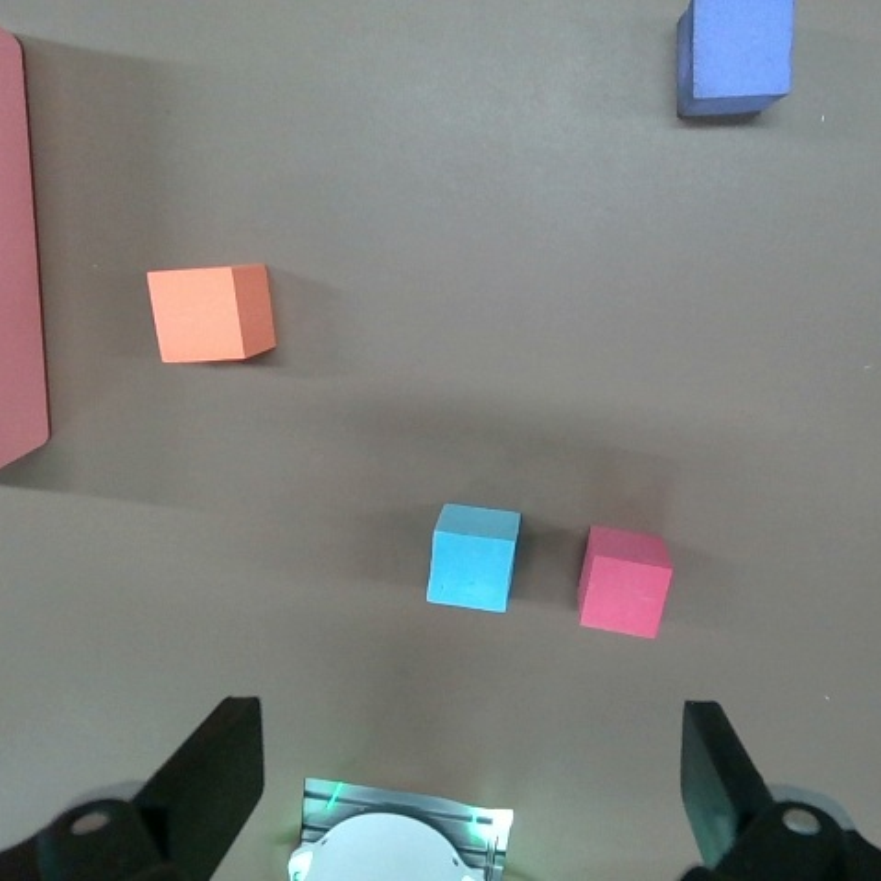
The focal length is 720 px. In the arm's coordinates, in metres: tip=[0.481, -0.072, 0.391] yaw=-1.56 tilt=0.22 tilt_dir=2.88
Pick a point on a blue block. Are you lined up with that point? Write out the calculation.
Blue block: pixel (732, 39)
Going straight down, the gripper lands at: (537, 371)
Error right in the image ≈ 0.121 m
Error up in the image ≈ 0.213 m
Image right, in the arm's axes = (cos(yaw), sin(yaw)) = (cos(-1.56), sin(-1.56)) = (0.011, -1.000)
Image up, in the arm's axes = (-sin(yaw), cos(yaw)) = (1.000, 0.011)
Move = error right × image right + error up × image up = 0.121 × (0.011, -1.000) + 0.213 × (1.000, 0.011) = (0.214, -0.119) m
Target = tip + move = (0.481, -0.072) + (0.214, -0.119) = (0.695, -0.191) m
Length of the move = √(0.214² + (-0.119)²) = 0.245 m
Lined up (within 0.02 m)? 0.245 ≥ 0.02, so no
